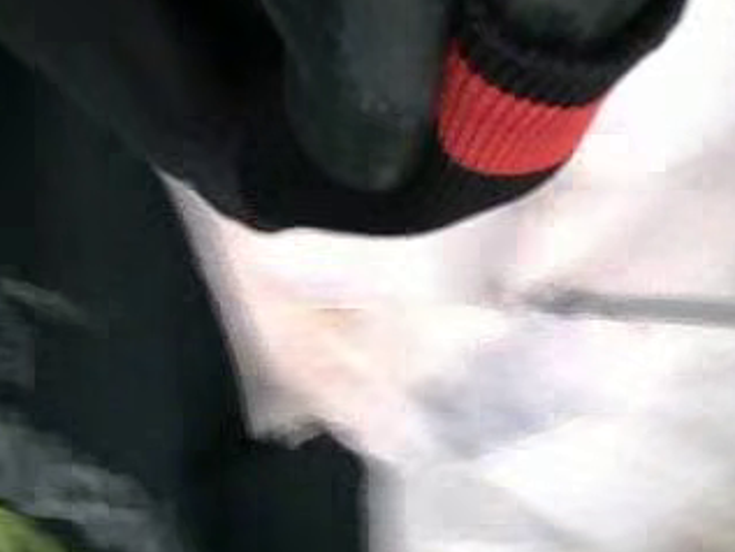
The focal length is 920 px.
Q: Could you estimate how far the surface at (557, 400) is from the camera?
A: 111.0 centimeters
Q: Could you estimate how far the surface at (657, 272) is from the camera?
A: 103.3 centimeters
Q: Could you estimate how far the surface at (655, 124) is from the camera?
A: 91.9 centimeters
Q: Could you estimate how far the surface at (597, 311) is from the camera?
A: 95.9 centimeters
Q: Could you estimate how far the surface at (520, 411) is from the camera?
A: 110.4 centimeters
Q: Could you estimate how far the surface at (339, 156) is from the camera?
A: 8.4 centimeters
